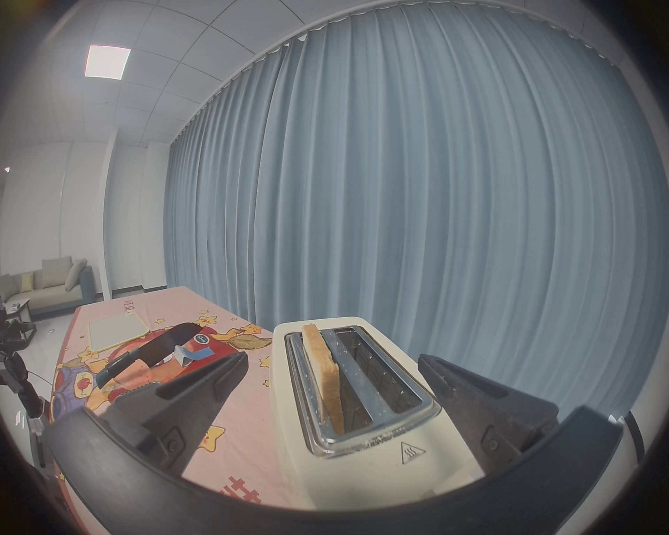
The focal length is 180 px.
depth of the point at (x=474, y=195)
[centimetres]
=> 58.4 centimeters
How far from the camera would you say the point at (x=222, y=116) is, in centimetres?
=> 134.7 centimeters
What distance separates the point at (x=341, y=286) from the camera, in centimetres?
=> 90.0 centimeters
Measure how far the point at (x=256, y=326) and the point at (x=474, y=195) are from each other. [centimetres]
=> 92.3 centimeters
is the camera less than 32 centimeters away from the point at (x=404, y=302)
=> no
